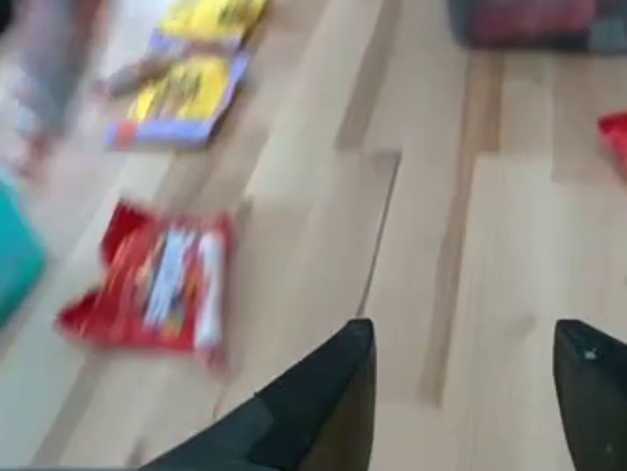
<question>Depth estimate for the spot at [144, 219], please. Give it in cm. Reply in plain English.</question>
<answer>Roughly 34.4cm from the viewpoint.</answer>
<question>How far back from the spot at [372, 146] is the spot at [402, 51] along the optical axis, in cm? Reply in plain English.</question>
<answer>It's 5.6cm deeper.</answer>
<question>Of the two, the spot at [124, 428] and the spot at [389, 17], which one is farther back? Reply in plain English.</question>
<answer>The spot at [389, 17] is further.</answer>
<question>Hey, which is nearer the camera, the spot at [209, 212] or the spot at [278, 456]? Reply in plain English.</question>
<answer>It's the spot at [278, 456].</answer>
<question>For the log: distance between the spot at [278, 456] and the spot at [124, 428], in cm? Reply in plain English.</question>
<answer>Looks like 24.5cm.</answer>
